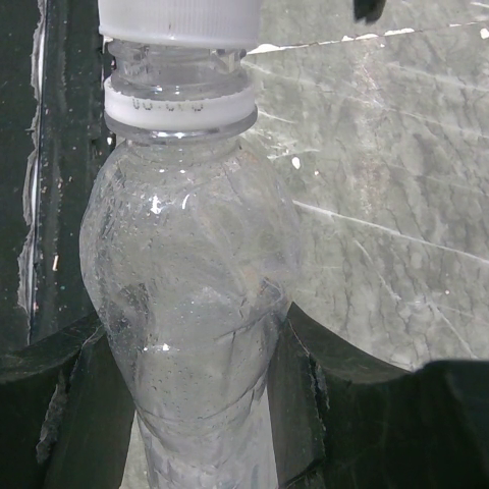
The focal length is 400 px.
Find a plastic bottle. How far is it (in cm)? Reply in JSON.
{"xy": [191, 252], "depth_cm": 8.2}
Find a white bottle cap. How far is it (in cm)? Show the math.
Pixel: (213, 24)
Opposite edges: (100, 24), (259, 24)
Size in pixels = 259 - 100 = 159 px
True size ~ 2.9 cm
Distance from the camera = focal length * true size / size in pixels = 400 * 2.9 / 159 = 7.3 cm
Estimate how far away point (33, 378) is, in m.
0.06
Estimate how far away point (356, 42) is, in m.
0.27
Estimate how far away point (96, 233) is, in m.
0.09
